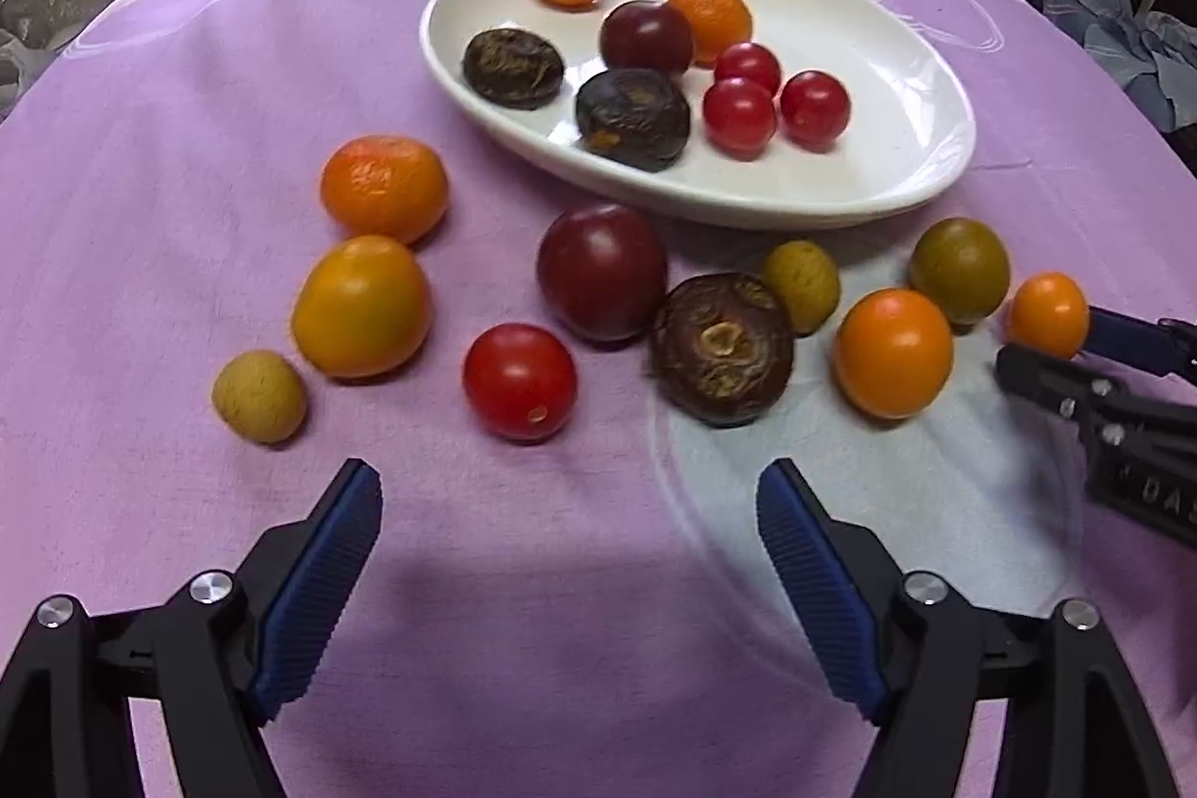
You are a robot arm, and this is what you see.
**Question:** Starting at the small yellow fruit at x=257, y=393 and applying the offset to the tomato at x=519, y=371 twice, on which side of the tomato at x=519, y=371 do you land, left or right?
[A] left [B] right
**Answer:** [B]

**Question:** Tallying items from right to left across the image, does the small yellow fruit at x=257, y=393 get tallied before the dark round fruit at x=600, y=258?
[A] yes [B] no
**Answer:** [B]

